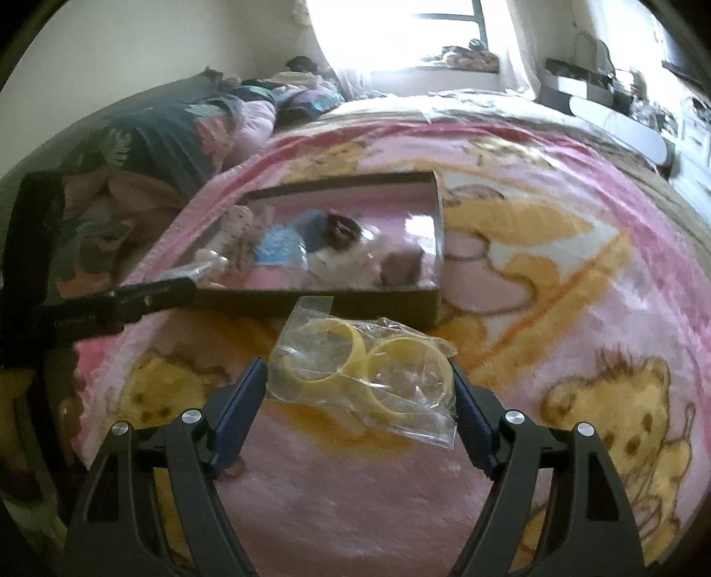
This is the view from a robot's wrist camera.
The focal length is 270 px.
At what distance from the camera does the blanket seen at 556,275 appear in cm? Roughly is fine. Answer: 21cm.
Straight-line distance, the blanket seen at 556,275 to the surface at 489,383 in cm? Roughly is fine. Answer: 14cm.
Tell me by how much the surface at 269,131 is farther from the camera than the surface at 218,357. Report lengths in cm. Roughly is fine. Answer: 66cm.
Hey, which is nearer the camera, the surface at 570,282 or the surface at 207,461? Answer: The surface at 207,461.
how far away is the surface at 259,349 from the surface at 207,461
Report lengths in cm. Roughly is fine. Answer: 16cm.
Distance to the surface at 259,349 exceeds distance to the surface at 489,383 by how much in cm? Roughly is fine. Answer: 6cm.
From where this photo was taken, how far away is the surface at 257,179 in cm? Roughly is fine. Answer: 55cm.
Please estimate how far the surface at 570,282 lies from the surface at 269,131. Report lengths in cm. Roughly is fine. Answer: 104cm.
